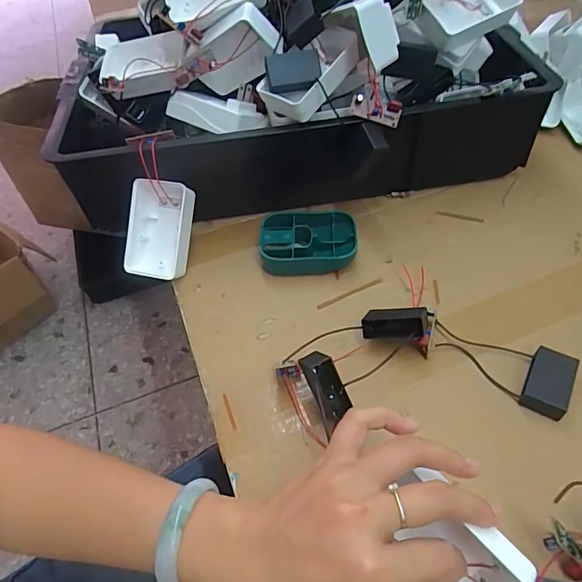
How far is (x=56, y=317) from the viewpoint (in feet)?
4.66

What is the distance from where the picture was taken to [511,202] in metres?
0.49

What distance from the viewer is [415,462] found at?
9.58 inches

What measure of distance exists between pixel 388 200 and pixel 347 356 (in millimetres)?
205

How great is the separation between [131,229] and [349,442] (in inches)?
11.60

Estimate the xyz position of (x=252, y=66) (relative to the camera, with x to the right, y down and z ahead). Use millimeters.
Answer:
(-39, -228, 463)

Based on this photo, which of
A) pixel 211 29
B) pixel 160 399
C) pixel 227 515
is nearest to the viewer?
pixel 227 515

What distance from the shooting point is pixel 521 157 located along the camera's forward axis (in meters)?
0.49

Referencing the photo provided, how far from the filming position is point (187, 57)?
43.8 centimetres

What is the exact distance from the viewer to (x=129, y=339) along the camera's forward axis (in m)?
1.35

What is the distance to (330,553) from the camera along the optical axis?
215 millimetres

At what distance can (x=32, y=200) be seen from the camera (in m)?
1.43

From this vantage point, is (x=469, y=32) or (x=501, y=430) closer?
(x=501, y=430)

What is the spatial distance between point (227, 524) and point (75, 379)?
117.8cm

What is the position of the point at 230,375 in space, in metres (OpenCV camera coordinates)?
(-0.050, 0.069, 0.374)

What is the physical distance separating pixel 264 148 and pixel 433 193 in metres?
0.20

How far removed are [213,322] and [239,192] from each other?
251 mm

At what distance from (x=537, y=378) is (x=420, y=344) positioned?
0.284 feet

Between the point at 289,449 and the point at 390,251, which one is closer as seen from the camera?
the point at 289,449

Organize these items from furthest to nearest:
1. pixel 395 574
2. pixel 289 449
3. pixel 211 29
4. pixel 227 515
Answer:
pixel 211 29 > pixel 289 449 > pixel 227 515 > pixel 395 574

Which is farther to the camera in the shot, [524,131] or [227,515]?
[524,131]

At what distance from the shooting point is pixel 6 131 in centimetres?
124.0

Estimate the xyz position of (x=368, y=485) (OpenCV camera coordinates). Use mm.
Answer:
(40, 99, 232)
